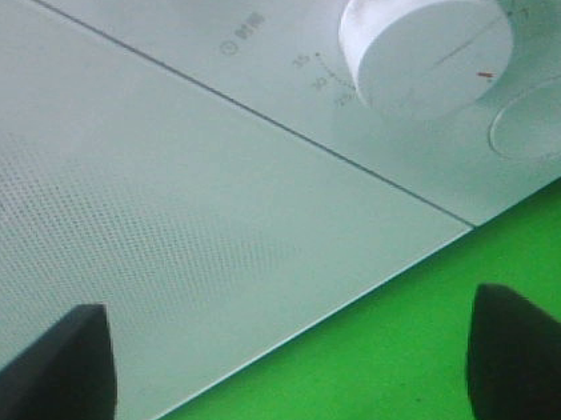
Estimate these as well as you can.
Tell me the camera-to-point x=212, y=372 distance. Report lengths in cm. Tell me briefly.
Estimated at 30 cm.
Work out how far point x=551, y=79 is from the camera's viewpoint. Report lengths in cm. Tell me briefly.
18 cm.
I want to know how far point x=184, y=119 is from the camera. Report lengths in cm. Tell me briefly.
Somewhere near 18 cm.
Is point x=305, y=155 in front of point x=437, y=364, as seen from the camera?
Yes.
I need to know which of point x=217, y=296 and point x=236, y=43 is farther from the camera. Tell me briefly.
point x=217, y=296
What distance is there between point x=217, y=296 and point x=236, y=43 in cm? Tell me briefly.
12 cm
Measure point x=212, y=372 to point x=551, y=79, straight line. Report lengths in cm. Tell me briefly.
Approximately 20 cm.
